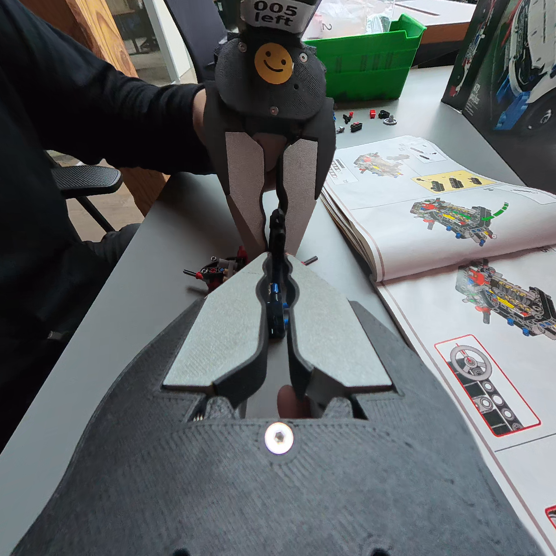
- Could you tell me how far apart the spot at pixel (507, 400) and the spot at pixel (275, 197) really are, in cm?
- 29.2 centimeters
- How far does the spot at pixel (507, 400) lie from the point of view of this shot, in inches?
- 5.9 inches
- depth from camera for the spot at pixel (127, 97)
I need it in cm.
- 28.2 centimeters
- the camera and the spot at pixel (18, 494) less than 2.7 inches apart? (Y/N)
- N
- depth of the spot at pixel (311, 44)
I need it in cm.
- 43.3 centimeters
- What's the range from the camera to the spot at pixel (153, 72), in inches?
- 141.1 inches
